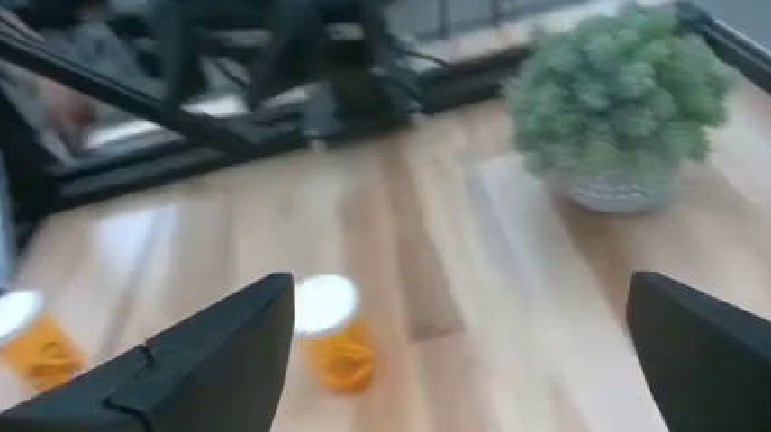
The span of the spiky green plant located at column 618, row 85 from edge to edge is 14.7 cm.
The spiky green plant located at column 618, row 85 is at a depth of 36.2 cm.
